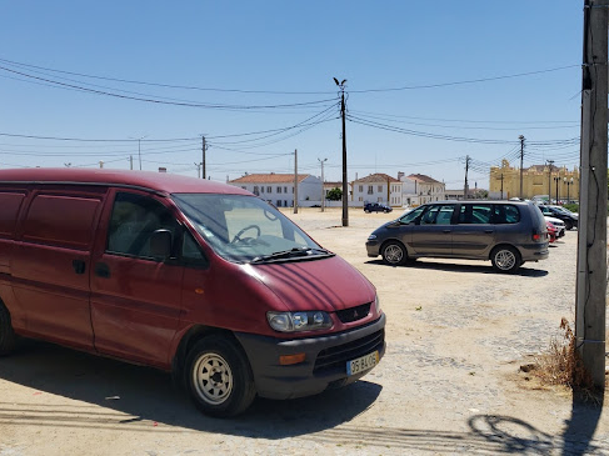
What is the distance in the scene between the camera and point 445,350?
6.76 meters

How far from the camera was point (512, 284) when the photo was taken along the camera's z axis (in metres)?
12.1

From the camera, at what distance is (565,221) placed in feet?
113

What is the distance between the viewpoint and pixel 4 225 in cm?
585

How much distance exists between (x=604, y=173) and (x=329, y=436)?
319 cm

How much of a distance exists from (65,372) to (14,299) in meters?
0.84

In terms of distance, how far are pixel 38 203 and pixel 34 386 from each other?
1682mm

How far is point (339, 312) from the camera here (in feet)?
14.9

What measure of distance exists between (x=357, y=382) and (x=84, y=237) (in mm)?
2776

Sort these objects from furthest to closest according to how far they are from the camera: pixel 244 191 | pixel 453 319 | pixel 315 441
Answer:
pixel 453 319 → pixel 244 191 → pixel 315 441

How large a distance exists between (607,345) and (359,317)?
390 centimetres

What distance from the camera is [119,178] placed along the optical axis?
5.31 meters

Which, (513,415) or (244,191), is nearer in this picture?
(513,415)

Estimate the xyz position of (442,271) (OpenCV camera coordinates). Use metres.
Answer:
(3.30, 1.05, 14.01)

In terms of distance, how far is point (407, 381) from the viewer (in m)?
5.57

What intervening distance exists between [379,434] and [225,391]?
119 cm

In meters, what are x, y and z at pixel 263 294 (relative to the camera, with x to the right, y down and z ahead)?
(-0.30, 0.48, 4.31)

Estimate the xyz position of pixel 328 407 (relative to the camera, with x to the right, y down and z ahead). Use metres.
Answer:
(0.20, 1.49, 4.87)

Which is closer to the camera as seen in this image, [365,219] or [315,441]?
[315,441]

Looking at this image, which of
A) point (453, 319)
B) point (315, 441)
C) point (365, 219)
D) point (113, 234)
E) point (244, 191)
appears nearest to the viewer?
point (315, 441)

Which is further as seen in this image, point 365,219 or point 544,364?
point 365,219

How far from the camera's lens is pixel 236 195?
576cm

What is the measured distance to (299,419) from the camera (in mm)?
4604
